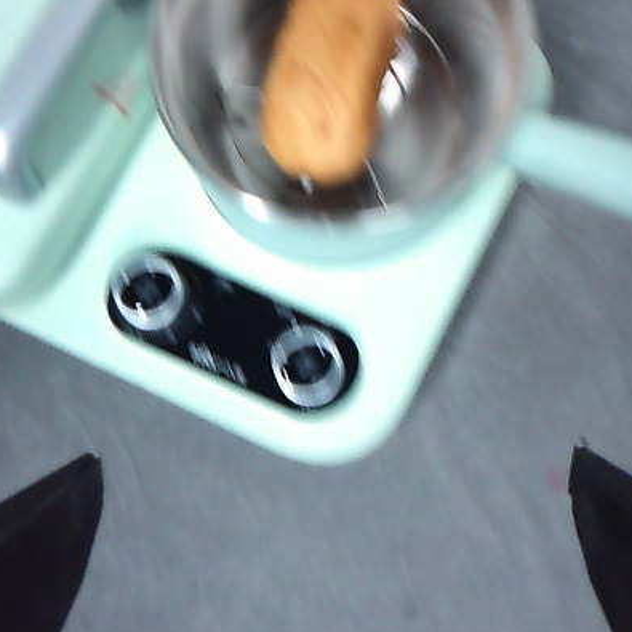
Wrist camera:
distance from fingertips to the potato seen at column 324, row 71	20.4 centimeters
